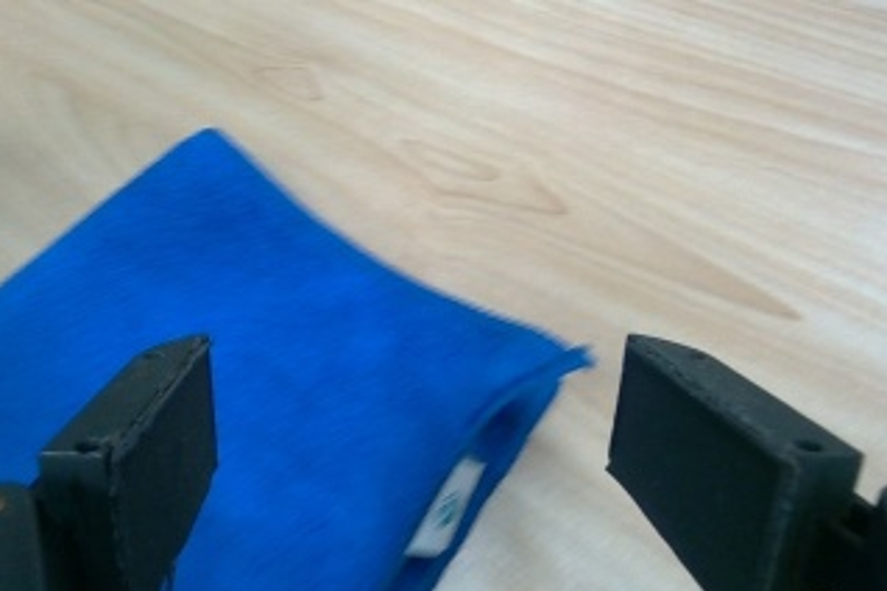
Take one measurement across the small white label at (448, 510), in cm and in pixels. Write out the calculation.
Real size ~ 2.7 cm
Edges: (422, 557), (478, 458)
Size in pixels = sqrt((478 - 422)**2 + (557 - 458)**2) = 114 px
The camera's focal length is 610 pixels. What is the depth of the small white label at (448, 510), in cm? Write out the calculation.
Depth = focal length * real size / size in pixels = 610 * 2.7 / 114 = 14.4 cm
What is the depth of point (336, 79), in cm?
23.2
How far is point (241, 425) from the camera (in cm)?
16.1
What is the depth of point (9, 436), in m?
0.16
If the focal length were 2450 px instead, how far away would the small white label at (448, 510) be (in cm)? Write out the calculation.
Depth = focal length * real size / size in pixels = 2450 * 2.7 / 114 = 58.0 cm
